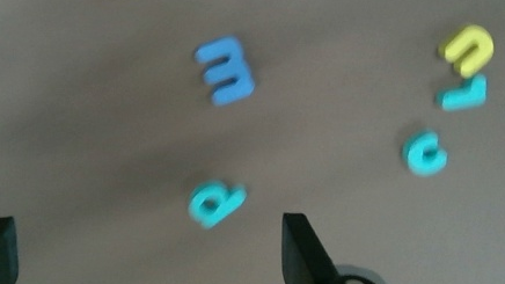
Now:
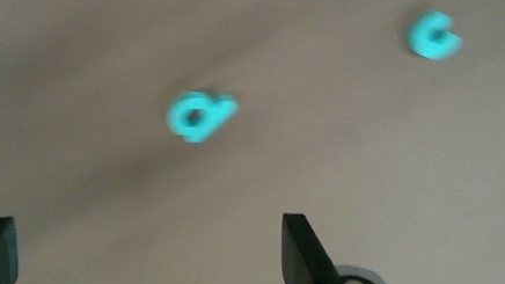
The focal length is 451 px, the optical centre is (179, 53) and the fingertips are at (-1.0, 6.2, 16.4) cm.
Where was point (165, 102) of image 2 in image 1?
[189, 189]
